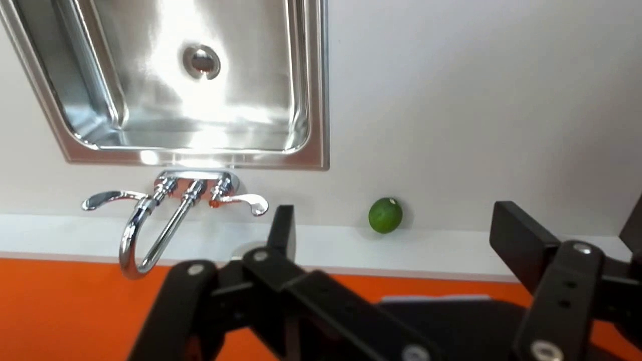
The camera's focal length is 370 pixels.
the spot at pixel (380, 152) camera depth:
61.1cm
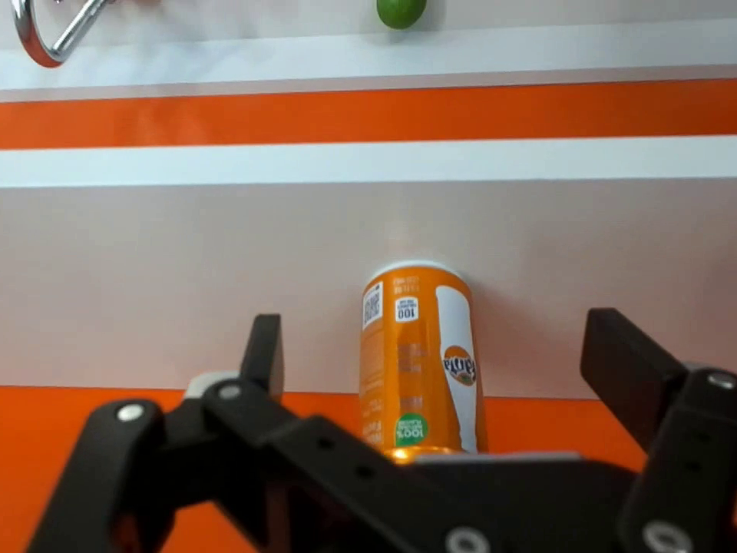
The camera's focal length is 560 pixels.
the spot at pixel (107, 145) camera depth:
60.5cm
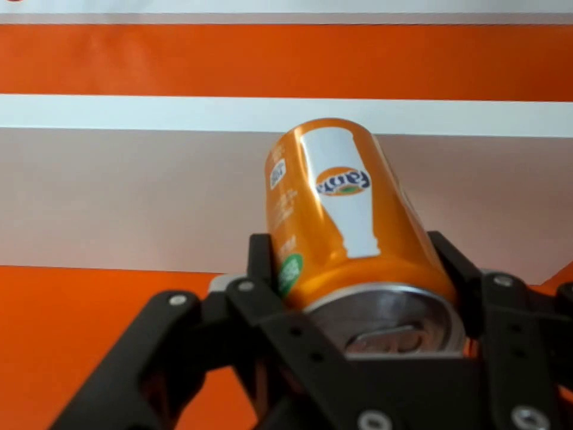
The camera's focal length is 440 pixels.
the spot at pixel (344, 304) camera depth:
12.3cm
